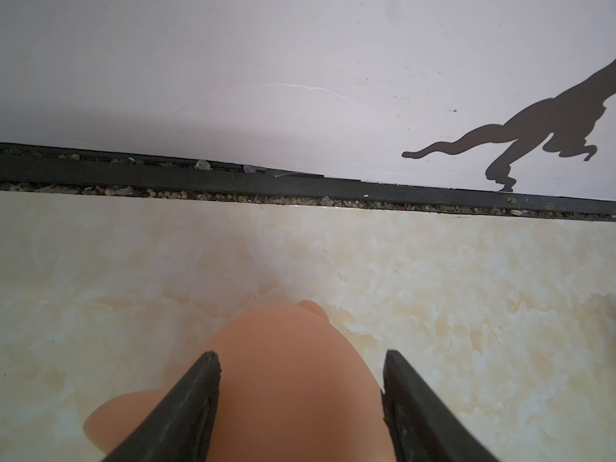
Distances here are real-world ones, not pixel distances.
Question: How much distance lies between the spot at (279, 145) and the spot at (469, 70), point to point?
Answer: 15.4 cm

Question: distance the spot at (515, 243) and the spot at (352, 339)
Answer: 23.1 cm

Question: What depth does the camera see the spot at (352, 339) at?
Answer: 21.0 cm

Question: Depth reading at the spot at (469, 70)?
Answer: 19.1 cm

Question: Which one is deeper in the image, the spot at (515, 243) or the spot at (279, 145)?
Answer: the spot at (515, 243)

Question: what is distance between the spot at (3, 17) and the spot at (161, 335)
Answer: 18.4 cm

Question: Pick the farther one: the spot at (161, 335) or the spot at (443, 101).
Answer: the spot at (443, 101)

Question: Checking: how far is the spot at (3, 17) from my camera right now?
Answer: 12.2 cm

